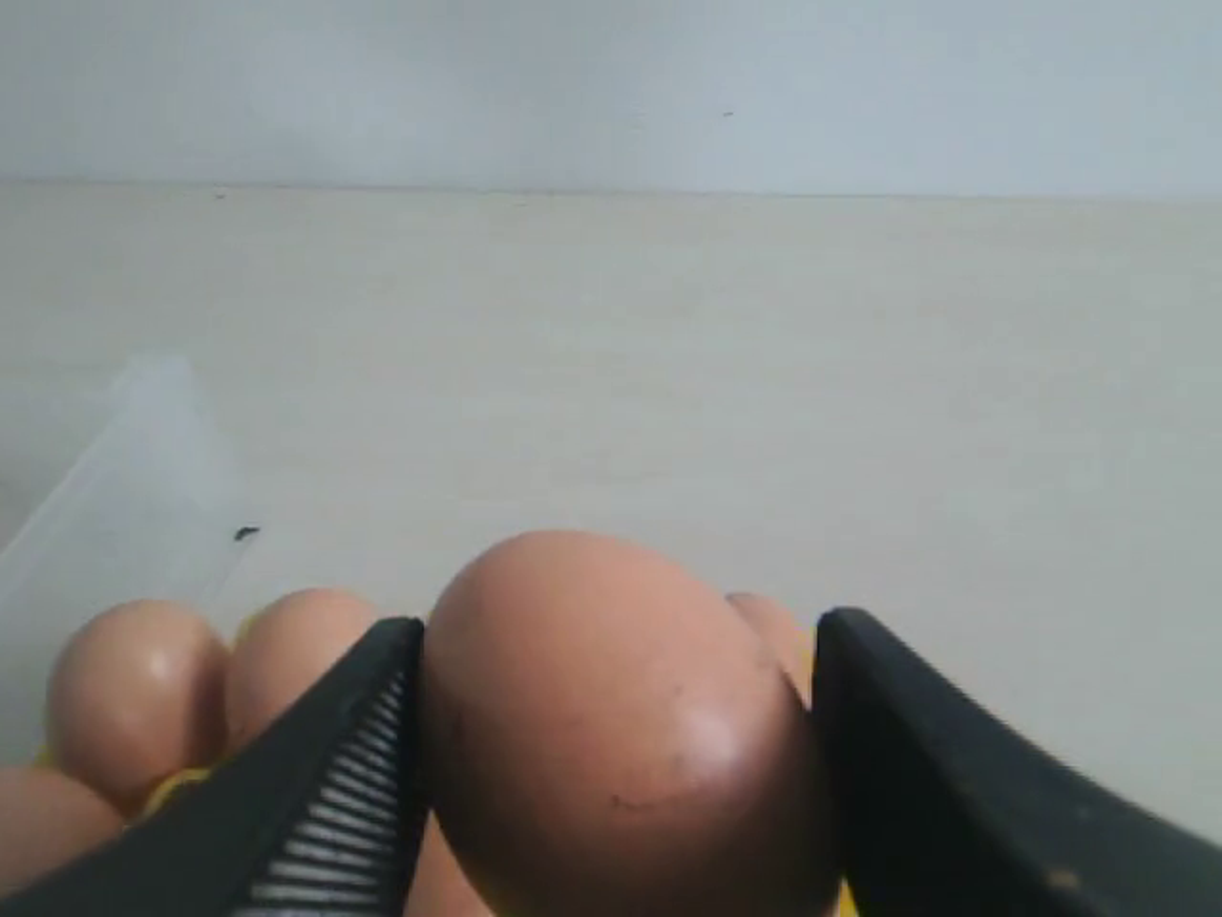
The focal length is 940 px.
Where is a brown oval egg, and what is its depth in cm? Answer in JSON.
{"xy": [621, 755], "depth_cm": 8.3}
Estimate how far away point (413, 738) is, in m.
0.104
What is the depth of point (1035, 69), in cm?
40.1
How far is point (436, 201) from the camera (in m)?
0.482
